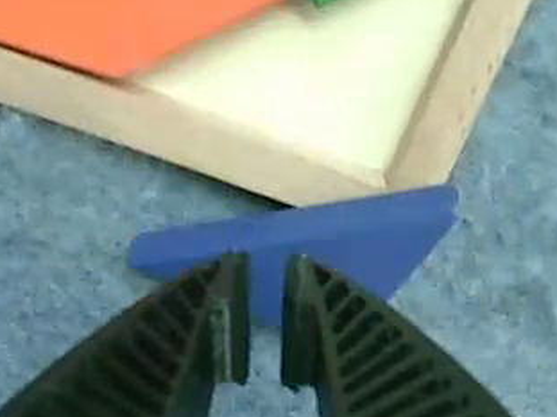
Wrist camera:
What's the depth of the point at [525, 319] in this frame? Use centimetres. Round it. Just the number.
17
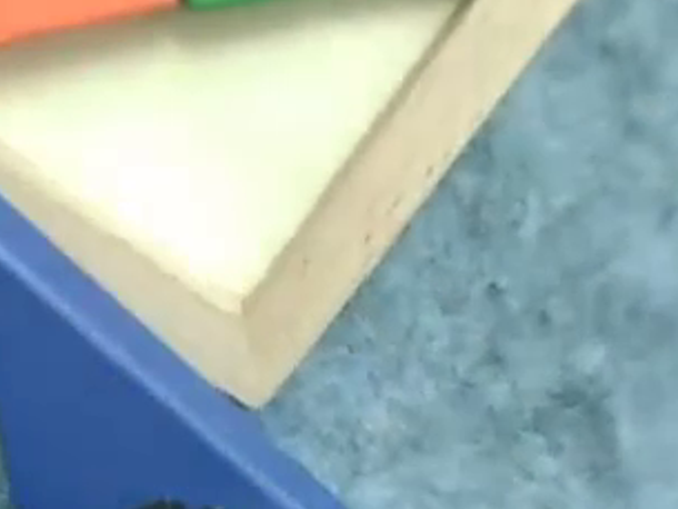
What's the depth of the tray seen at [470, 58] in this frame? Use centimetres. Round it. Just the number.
12
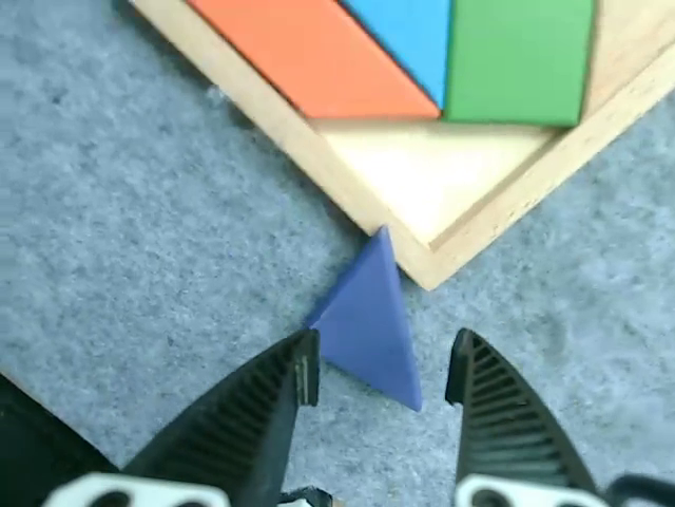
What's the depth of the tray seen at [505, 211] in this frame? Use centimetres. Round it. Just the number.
13
